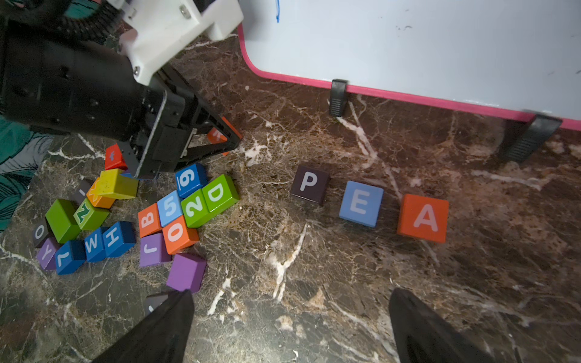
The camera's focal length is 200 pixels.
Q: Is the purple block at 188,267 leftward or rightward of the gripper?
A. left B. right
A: A. left
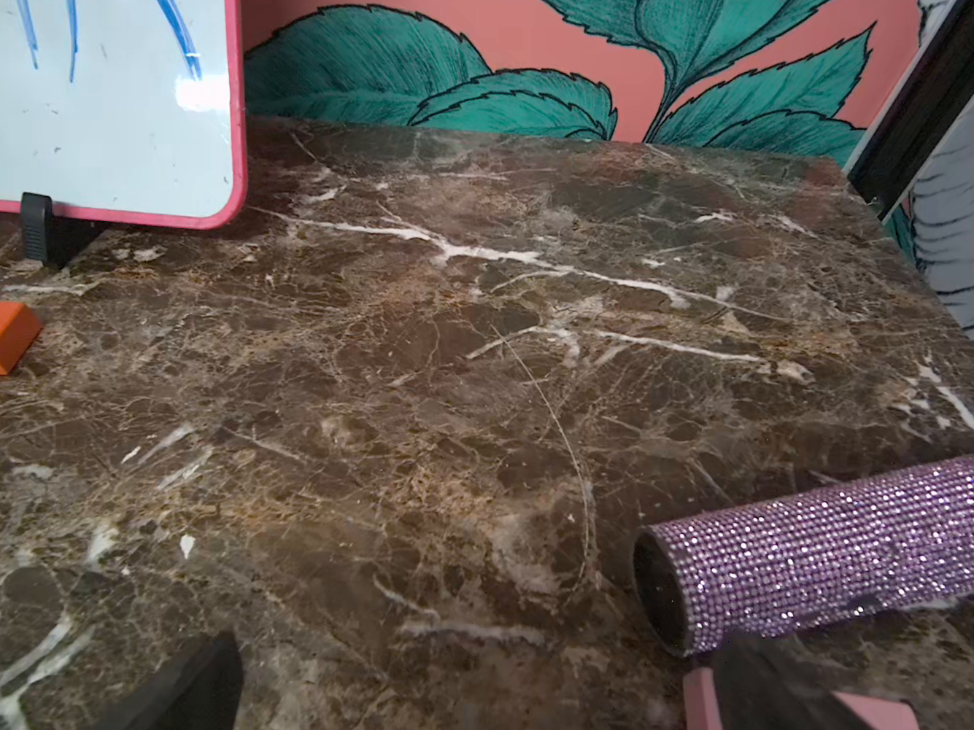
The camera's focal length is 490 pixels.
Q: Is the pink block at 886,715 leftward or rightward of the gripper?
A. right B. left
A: A. right
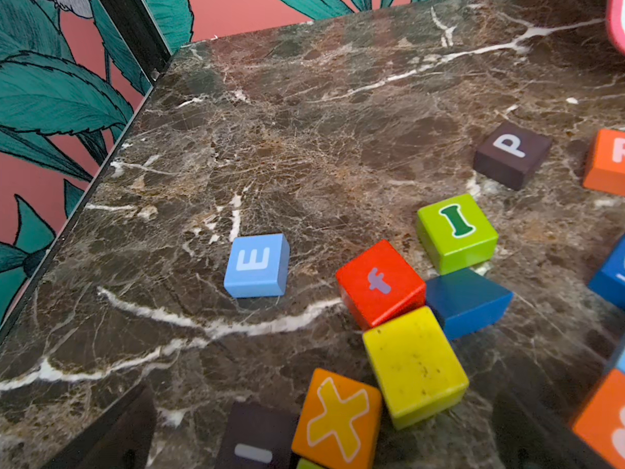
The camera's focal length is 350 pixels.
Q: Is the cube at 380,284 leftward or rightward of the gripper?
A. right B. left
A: A. right
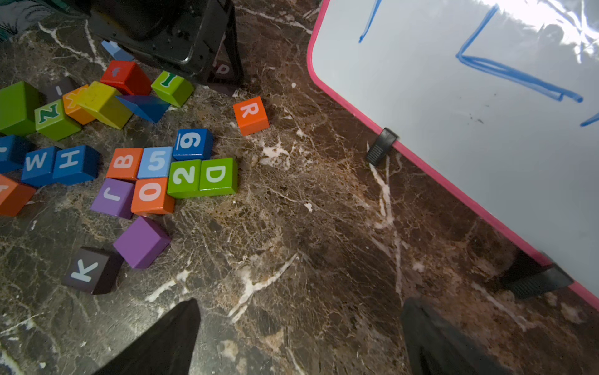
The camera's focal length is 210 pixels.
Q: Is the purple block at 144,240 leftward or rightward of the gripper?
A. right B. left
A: B. left
